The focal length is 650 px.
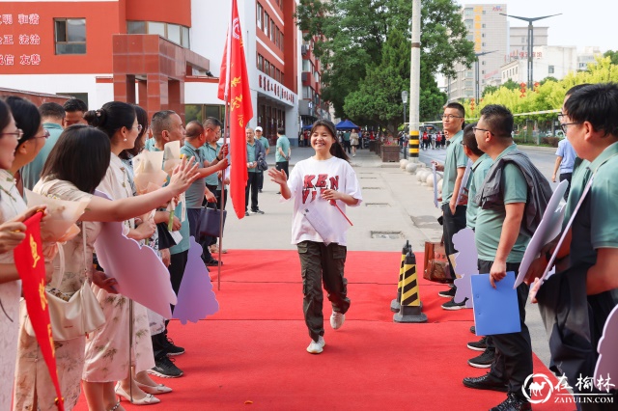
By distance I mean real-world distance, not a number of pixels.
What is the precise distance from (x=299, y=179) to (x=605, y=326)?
3.17 meters

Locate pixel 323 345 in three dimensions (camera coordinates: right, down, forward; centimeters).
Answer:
(11, 114, 529)

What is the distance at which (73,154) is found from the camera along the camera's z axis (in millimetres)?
3156

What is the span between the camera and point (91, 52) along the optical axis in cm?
2938

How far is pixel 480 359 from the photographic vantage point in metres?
4.86

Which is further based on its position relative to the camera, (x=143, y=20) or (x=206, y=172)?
(x=143, y=20)

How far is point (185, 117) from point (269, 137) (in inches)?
692

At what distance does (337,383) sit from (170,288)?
165 centimetres

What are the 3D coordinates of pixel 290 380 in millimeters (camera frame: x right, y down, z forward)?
(-133, 1239, 4613)

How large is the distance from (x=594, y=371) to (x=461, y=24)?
41.9 metres

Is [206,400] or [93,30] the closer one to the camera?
[206,400]

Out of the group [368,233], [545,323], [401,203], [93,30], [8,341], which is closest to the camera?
[8,341]

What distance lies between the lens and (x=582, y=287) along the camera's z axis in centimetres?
282

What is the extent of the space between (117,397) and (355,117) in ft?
117

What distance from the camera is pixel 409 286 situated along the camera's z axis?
240 inches

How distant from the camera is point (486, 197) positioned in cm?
405

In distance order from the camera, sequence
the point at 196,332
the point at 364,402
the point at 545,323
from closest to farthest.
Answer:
the point at 545,323 < the point at 364,402 < the point at 196,332

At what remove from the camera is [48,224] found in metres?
2.56

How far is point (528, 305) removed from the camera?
6.57 meters

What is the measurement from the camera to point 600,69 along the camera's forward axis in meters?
46.0

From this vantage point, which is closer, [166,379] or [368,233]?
[166,379]

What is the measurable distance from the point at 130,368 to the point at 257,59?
119ft

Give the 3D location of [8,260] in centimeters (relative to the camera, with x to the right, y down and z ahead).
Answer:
(-111, 20, 240)
